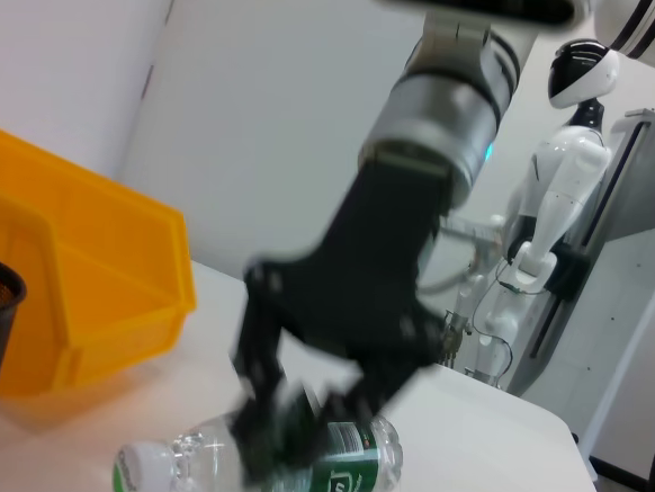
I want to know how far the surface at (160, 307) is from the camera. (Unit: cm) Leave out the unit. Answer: 50.6
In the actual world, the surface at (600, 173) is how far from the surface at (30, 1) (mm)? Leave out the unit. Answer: 1564
